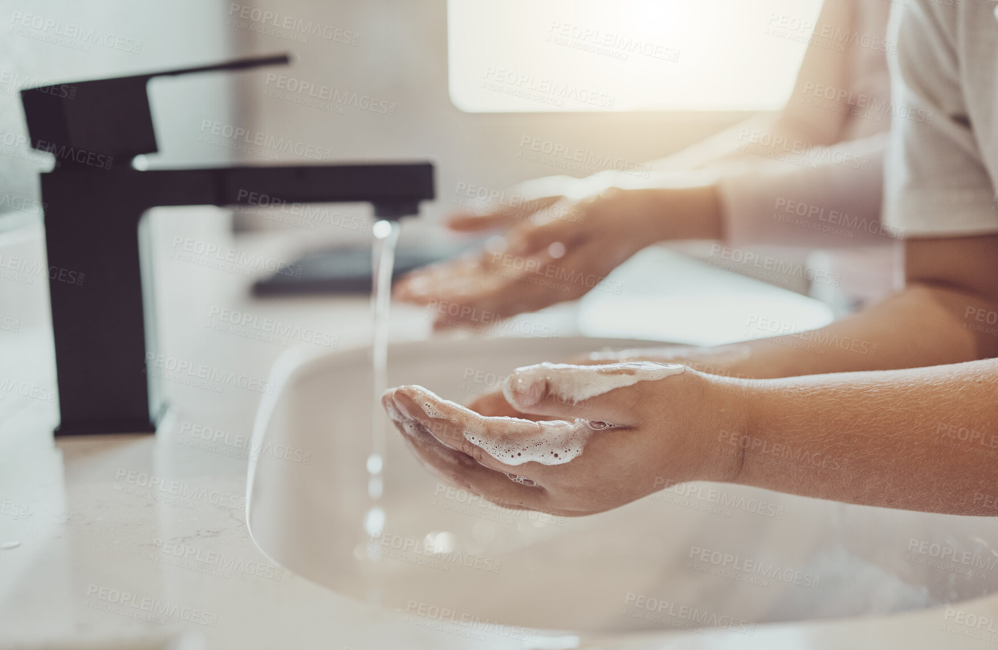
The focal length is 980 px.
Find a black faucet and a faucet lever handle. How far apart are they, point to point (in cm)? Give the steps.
Black faucet: pixel (119, 240), depth ≈ 40.2 cm
Faucet lever handle: pixel (105, 113), depth ≈ 38.5 cm
Gap in the image plane ≈ 4.9 cm
Depth gap = 40.2 - 38.5 = 1.7 cm
Straight-line distance = √(gap in the image plane² + depth gap²) = √(4.9² + 1.7²) = 5.2 cm
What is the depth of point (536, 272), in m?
0.544
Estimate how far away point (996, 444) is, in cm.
30.3
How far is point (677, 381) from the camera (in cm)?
30.2
